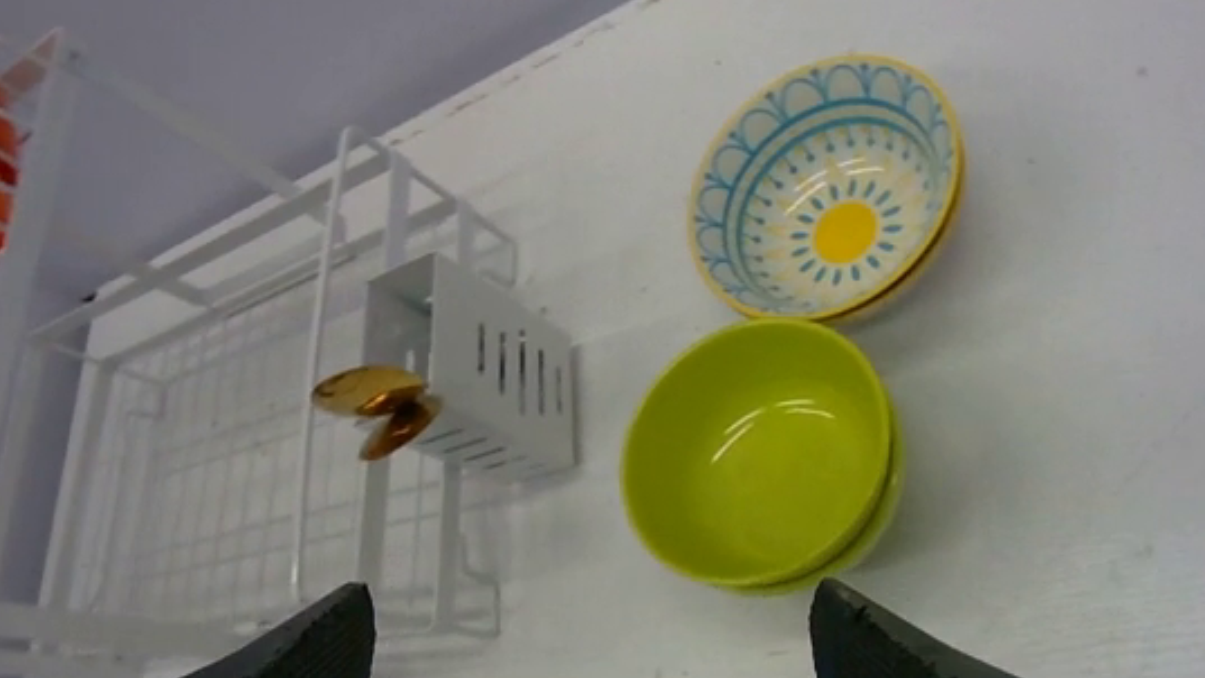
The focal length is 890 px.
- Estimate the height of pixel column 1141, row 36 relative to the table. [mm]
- Its height is 0 mm.
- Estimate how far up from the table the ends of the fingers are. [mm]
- The tips are 261 mm up.
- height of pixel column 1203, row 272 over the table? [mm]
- Its height is 0 mm.
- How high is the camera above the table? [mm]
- The camera is at 384 mm.
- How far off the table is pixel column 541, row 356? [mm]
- It's 36 mm up.
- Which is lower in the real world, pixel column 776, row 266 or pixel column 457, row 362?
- It's pixel column 776, row 266.
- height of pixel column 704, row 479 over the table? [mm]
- It's 35 mm up.
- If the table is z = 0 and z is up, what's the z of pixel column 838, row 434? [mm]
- Its height is 30 mm.
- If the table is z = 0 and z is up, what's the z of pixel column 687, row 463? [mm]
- Its height is 43 mm.
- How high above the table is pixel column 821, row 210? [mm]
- Its height is 21 mm.
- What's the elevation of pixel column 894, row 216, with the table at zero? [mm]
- It's 22 mm up.
